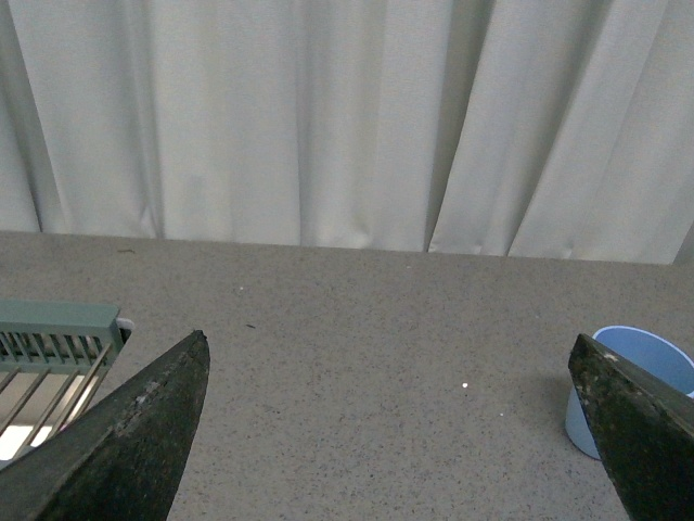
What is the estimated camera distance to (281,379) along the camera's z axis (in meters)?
0.441

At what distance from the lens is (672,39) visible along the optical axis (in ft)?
1.677

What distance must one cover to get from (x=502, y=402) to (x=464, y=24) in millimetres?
429

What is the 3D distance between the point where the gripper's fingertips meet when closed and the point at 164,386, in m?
0.049

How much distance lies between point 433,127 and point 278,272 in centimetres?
28.1

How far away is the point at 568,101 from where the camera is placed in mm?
535

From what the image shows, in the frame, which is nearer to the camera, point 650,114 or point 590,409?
point 590,409

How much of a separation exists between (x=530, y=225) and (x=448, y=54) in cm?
26.9

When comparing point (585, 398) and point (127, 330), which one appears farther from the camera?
point (127, 330)

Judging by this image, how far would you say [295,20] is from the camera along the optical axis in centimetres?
50.0

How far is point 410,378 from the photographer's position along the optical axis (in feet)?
1.488

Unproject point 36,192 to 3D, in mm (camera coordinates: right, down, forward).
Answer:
(-456, -110, 630)

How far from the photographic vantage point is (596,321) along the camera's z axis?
0.556 m

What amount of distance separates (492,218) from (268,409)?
1.400ft

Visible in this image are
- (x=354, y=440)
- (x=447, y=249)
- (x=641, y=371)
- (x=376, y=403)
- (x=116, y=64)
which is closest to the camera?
(x=641, y=371)

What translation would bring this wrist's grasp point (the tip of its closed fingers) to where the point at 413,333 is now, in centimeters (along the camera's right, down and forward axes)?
(6.9, 6.0, 40.8)

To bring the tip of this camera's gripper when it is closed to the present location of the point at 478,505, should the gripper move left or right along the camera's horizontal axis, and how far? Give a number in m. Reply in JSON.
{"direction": "right", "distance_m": 0.097}

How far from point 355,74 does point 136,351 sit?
0.412m

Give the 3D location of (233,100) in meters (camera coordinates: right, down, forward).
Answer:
(-0.143, -0.211, 0.545)

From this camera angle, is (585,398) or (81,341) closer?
(585,398)

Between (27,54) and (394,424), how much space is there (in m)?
0.588

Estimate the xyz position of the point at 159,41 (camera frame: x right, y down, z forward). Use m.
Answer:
(-0.223, -0.269, 0.511)

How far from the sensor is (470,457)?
0.382m

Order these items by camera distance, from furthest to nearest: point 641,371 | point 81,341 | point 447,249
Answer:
point 447,249
point 81,341
point 641,371

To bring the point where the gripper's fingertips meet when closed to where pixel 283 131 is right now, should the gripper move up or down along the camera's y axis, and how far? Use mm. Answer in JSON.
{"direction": "up", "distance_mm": 195}

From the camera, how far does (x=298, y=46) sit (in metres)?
0.516

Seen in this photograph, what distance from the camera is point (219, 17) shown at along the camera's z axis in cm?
49.6
